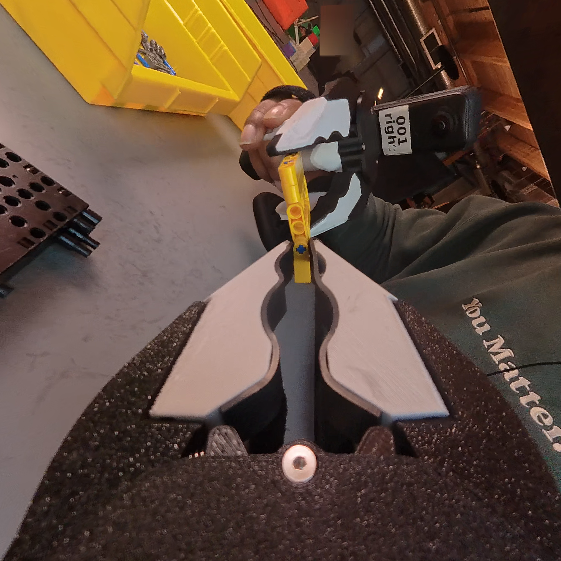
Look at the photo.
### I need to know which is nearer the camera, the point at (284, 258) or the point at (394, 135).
point at (284, 258)

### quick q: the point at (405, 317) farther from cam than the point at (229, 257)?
no

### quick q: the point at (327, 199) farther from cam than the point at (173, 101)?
no

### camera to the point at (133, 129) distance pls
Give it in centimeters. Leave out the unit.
28.6

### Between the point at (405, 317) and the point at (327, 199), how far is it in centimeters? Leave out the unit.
14.1

